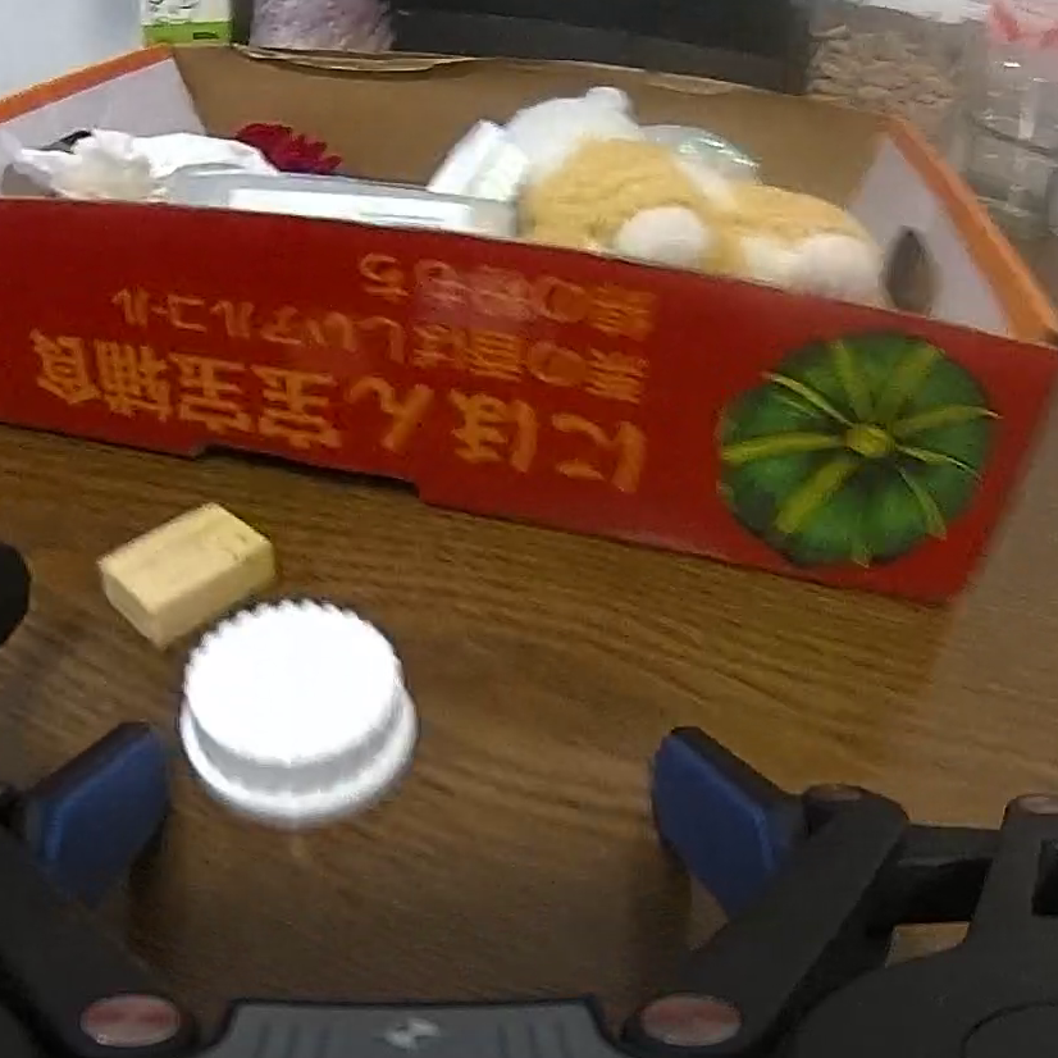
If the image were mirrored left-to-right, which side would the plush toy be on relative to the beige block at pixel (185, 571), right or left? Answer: Left.
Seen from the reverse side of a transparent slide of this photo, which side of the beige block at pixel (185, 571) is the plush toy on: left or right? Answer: Left.
